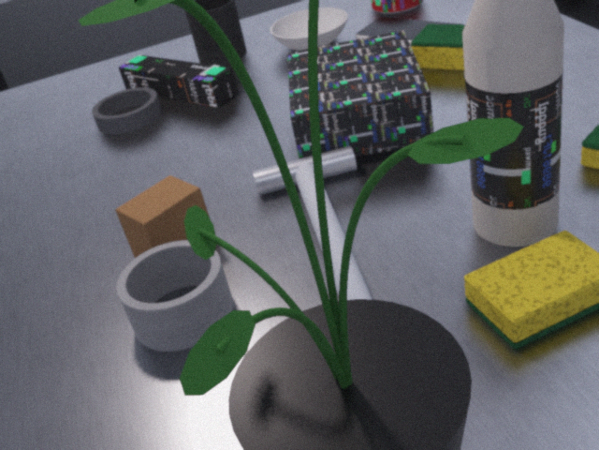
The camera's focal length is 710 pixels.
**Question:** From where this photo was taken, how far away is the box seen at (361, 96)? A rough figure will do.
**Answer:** About 784 millimetres

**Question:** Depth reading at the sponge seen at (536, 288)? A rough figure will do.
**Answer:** About 541 millimetres

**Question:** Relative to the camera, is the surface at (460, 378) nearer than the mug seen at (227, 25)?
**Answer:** Yes

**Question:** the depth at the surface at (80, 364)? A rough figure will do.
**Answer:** About 611 millimetres

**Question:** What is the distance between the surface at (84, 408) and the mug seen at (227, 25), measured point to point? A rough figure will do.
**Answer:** About 680 millimetres

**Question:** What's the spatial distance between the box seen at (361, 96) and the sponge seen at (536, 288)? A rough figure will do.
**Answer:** About 328 millimetres

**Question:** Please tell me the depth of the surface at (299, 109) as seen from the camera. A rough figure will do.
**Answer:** About 786 millimetres

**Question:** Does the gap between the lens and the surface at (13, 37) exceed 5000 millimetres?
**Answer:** No

